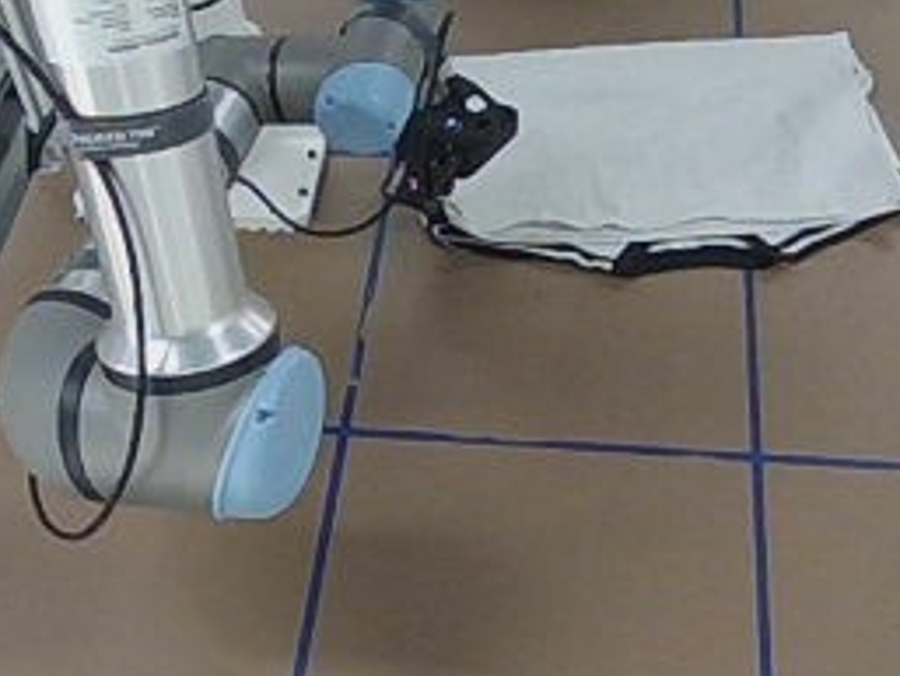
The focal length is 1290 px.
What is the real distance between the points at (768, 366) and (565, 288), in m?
0.228
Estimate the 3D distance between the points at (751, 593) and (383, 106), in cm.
52.6
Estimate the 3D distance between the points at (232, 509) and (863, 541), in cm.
60.7
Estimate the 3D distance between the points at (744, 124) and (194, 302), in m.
0.908
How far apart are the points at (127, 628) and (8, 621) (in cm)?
10.6
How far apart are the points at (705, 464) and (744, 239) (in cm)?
29.8
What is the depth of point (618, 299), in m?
1.356
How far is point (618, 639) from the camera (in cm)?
112.5
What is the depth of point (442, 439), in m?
1.251
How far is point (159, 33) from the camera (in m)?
0.706
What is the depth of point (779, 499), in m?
1.214
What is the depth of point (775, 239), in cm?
139.8
